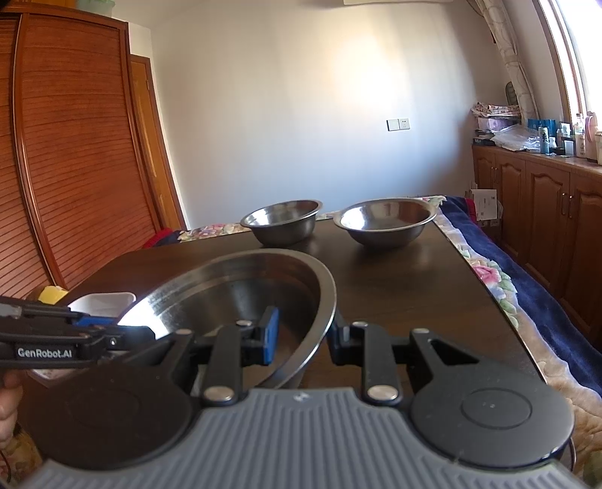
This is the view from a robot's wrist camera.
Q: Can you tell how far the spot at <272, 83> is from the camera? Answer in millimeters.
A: The spot at <272, 83> sits about 1853 millimeters away.
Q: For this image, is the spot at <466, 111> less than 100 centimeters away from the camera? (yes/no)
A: no
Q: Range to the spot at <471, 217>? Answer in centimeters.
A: About 111 centimeters from the camera.
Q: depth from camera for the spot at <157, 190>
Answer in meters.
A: 1.35 meters from the camera.
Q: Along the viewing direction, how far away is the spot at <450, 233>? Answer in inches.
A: It's roughly 37 inches from the lens.
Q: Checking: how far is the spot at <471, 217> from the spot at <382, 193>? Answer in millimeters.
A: Best guess: 984 millimeters.
